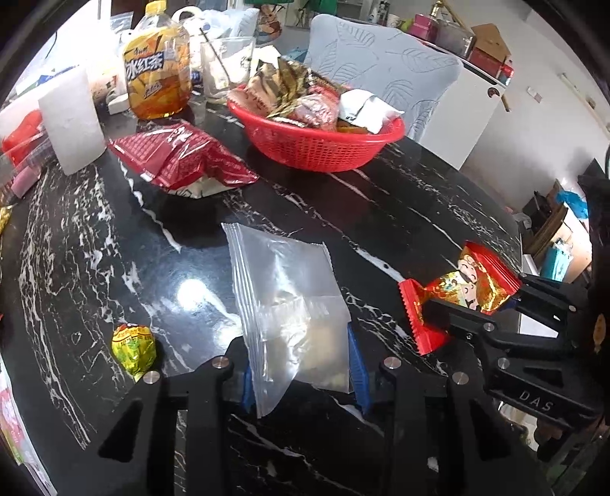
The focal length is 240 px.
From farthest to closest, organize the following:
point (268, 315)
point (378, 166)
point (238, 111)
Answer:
point (378, 166) > point (238, 111) > point (268, 315)

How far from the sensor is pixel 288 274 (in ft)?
0.35

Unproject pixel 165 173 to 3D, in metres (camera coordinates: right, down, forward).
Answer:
(-0.090, -0.055, 0.125)

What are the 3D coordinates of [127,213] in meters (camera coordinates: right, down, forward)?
(-0.151, -0.038, 0.156)

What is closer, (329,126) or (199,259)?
(199,259)

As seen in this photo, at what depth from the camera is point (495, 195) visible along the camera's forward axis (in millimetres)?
1785

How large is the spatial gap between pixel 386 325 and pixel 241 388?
102 mm

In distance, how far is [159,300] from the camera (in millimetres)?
125

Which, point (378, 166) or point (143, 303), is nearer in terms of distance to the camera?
point (143, 303)

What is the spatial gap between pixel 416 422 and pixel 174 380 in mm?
81

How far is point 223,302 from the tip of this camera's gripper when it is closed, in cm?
4.9

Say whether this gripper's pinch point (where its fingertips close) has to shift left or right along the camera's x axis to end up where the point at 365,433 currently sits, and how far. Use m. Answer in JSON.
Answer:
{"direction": "right", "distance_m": 0.034}

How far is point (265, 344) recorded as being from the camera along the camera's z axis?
0.09 metres

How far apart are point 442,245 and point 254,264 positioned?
0.17 m

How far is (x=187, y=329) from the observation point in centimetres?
11.9

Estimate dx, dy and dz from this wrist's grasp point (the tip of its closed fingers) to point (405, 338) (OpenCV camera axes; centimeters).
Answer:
(6.6, 1.7, 0.5)

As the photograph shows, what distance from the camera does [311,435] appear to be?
98 millimetres

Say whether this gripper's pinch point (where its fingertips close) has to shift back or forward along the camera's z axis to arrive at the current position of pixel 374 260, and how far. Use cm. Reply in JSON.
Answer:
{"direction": "forward", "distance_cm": 3.6}

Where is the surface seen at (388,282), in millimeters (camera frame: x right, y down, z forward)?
(59, 17, 157)

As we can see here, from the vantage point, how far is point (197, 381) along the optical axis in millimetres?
65

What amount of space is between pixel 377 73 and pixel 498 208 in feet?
1.50

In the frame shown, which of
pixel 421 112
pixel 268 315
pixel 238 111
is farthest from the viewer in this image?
pixel 421 112

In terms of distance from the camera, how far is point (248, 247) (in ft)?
0.35

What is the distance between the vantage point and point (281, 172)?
0.20 metres

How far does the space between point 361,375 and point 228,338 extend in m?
0.08

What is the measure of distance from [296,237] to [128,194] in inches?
6.50
